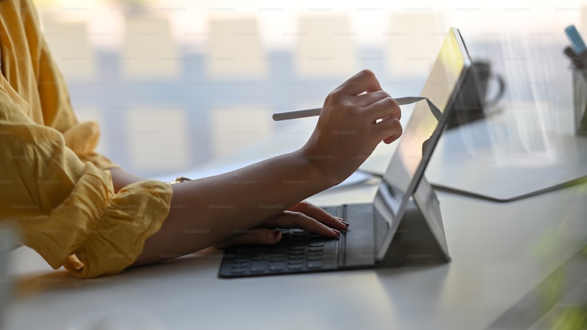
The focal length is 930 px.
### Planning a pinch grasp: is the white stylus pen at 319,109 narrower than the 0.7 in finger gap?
Yes

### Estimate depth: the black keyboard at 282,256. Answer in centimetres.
89.8 cm

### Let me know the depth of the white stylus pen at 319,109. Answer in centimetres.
96.3 cm

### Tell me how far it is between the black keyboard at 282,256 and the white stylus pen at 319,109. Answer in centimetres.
16.5 cm

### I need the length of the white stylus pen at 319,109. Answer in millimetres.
160 mm

